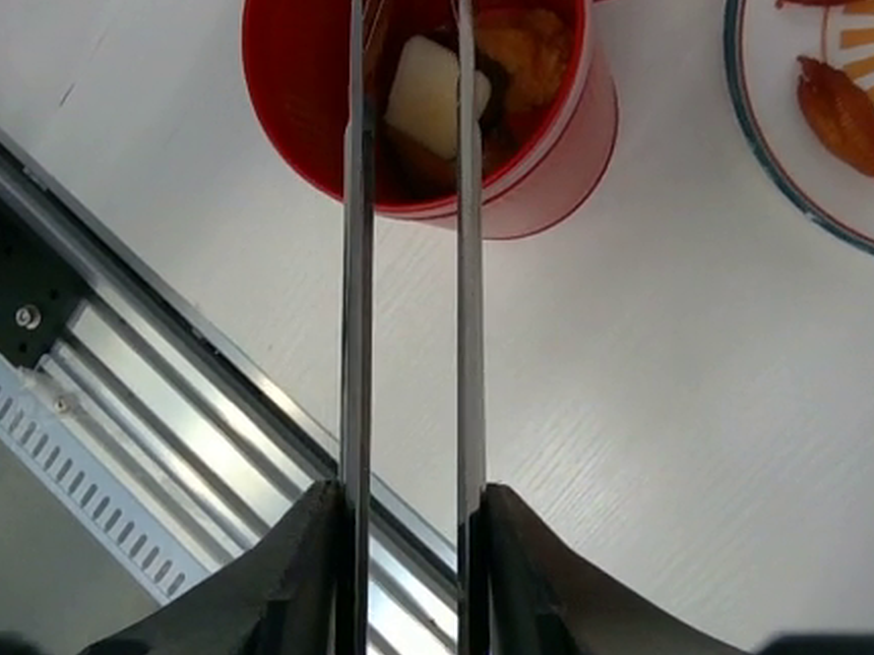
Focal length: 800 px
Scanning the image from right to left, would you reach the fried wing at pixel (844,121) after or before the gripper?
before
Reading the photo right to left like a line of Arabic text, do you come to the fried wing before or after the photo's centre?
before
